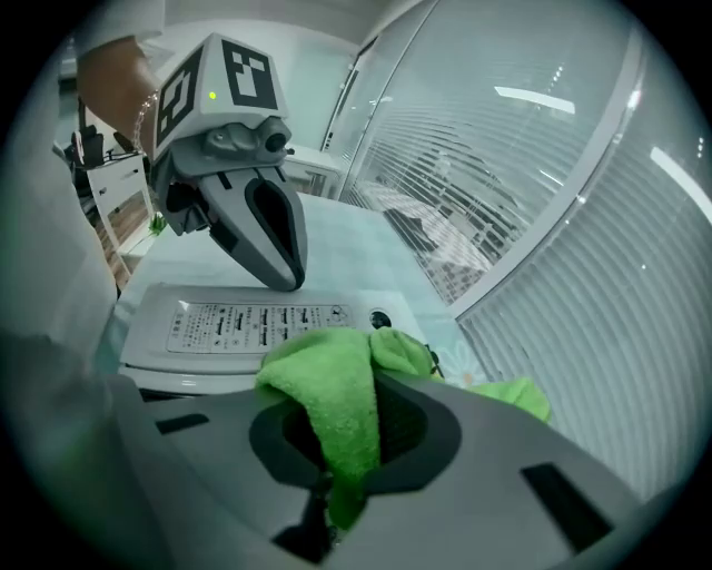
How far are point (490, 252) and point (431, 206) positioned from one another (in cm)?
23.8

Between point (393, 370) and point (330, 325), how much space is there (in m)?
0.06

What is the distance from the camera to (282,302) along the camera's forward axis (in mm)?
129

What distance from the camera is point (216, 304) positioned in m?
0.10

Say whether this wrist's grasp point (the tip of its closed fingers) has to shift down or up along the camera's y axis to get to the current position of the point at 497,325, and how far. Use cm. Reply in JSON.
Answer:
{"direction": "down", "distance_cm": 3.0}

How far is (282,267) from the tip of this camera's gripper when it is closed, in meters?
0.09

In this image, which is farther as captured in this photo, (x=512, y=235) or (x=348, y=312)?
(x=512, y=235)

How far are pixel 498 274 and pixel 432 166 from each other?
40.8 centimetres

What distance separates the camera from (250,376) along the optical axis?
0.09 meters

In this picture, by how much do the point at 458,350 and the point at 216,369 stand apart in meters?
0.36

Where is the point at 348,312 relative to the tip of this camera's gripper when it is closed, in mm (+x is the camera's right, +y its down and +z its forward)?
(-2, -29, 43)

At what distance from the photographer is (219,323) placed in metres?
0.10

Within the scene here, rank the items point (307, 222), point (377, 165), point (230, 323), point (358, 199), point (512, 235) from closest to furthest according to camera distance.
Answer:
1. point (230, 323)
2. point (512, 235)
3. point (307, 222)
4. point (377, 165)
5. point (358, 199)

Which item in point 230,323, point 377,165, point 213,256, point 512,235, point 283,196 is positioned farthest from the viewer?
point 377,165

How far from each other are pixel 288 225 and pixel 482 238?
0.38 m

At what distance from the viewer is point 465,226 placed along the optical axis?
0.36 m

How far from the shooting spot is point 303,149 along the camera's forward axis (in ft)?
4.61

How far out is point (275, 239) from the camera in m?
0.12

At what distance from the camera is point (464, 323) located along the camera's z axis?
34.4 centimetres

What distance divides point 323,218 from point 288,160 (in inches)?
41.65

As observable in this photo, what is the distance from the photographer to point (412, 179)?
536 millimetres

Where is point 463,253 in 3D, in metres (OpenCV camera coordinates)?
(0.249, -0.076, 0.359)

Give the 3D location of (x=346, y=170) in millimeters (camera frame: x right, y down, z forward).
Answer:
(-82, -797, 1041)

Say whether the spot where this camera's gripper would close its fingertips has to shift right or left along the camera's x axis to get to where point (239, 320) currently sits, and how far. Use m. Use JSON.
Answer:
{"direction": "left", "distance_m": 0.079}

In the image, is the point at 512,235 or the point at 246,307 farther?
the point at 512,235

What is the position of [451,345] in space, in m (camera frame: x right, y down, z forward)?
(0.178, 0.116, 0.289)
